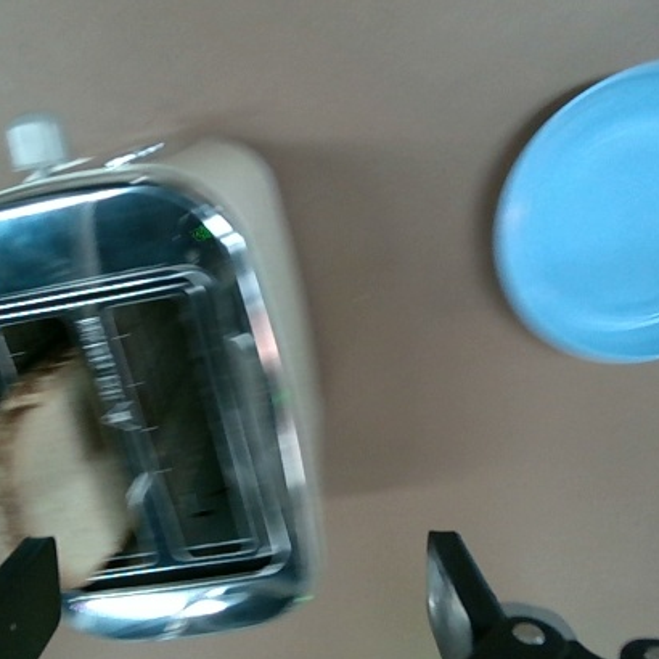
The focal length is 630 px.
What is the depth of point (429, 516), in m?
0.52
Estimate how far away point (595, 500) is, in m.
0.51
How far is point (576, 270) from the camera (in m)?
0.43
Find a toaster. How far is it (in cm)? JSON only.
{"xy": [143, 257], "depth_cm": 26.1}
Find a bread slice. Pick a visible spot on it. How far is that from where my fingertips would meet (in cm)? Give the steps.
Where the fingertips would meet: pixel (247, 547), depth ≈ 16.4 cm
Bread slice: pixel (47, 474), depth ≈ 27.1 cm
Ahead = object depth - fingertip depth = 27.1 - 16.4 = 10.7 cm
Right of the fingertips ≈ -9.4 cm
Down from the fingertips ≈ 0.9 cm
Distance = sqrt(ahead^2 + right^2 + down^2) = sqrt(10.7^2 + (-9.4)^2 + 0.9^2) = 14.3 cm
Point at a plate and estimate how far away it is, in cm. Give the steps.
Position in the image: (643, 240)
Edge pixels: (644, 65), (644, 359)
Size in the image = 359 - 65 = 294 px
True size ≈ 19.9 cm
Depth = focal length * true size / size in the image = 630 * 19.9 / 294 = 42.6 cm
